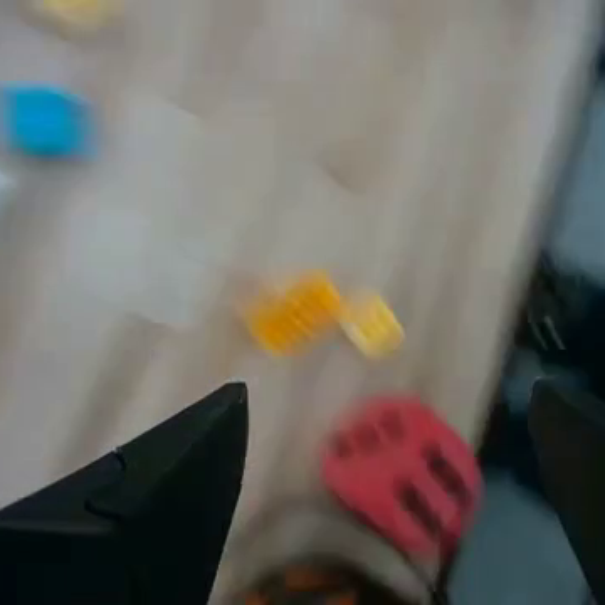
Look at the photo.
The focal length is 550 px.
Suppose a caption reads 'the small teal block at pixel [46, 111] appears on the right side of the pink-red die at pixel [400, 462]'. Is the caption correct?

No.

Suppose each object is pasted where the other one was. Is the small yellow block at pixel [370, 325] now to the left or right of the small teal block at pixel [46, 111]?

Left.

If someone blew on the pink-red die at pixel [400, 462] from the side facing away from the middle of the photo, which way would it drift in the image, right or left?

Left.

